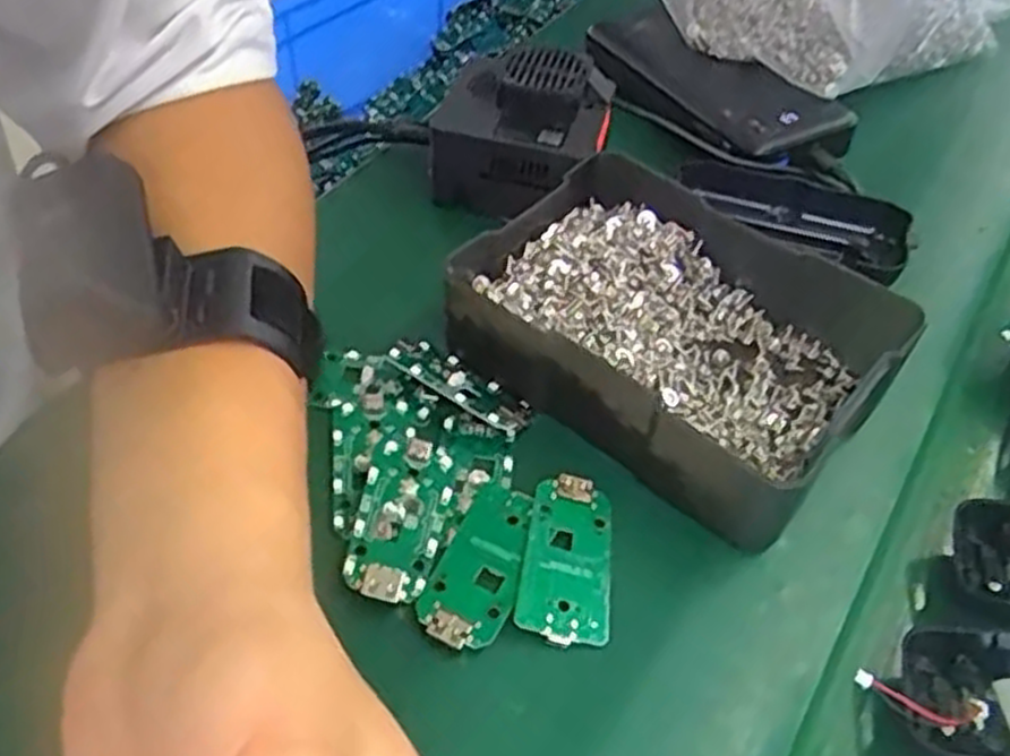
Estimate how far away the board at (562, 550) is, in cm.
31.9
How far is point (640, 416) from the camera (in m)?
0.345
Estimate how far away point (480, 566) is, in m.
0.313
